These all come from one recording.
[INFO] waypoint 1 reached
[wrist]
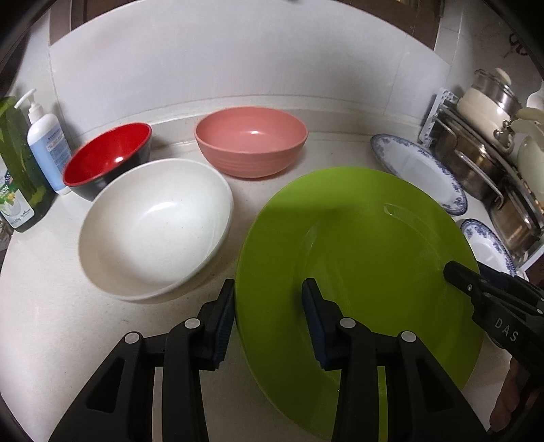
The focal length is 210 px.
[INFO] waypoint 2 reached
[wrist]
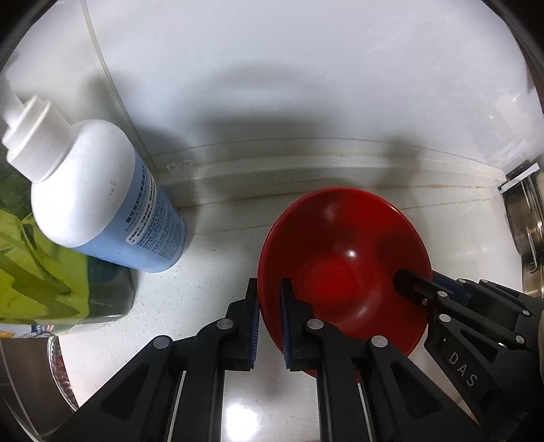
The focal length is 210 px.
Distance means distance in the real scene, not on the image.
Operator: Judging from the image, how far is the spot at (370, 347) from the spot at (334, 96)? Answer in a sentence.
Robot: The actual distance between the spot at (370, 347) and the spot at (334, 96) is close to 12.7 centimetres.
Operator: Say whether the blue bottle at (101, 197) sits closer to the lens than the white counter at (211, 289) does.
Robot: yes
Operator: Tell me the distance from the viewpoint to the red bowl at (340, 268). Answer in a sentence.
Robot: The range from the camera to the red bowl at (340, 268) is 16.2 centimetres.
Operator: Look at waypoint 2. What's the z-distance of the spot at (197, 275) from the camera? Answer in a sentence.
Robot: The range from the camera to the spot at (197, 275) is 16.6 centimetres.
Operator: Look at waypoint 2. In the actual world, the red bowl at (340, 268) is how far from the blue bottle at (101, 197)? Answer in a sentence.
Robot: The actual distance between the red bowl at (340, 268) and the blue bottle at (101, 197) is close to 16.6 centimetres.
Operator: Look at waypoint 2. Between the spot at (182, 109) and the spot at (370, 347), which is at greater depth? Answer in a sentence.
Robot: Comparing the spot at (370, 347) and the spot at (182, 109), the more distant object is the spot at (182, 109).
